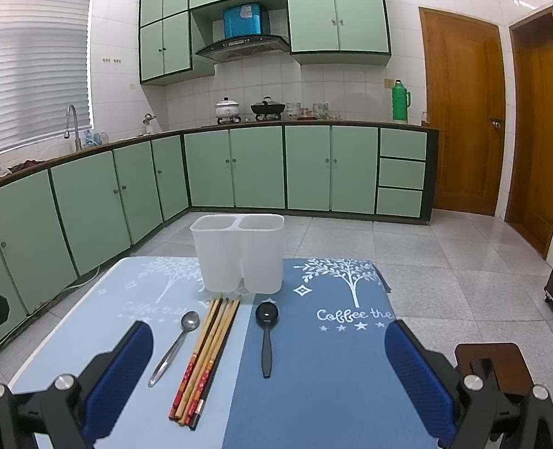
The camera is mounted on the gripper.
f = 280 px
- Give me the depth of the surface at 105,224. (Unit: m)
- ~1.59 m
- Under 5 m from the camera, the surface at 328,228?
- yes
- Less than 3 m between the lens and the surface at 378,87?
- yes
